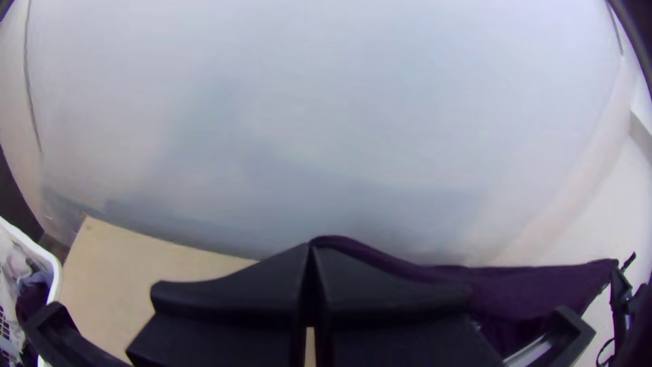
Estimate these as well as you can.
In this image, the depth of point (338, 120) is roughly 382 mm.
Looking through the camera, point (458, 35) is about 264 mm away.
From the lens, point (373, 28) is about 276 mm away.
